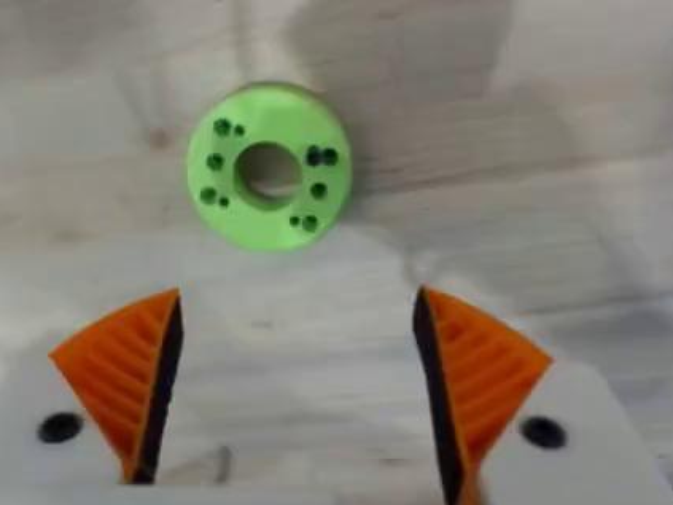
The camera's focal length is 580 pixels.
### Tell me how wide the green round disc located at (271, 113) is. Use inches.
3.4 in

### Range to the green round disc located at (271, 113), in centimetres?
29.2 cm

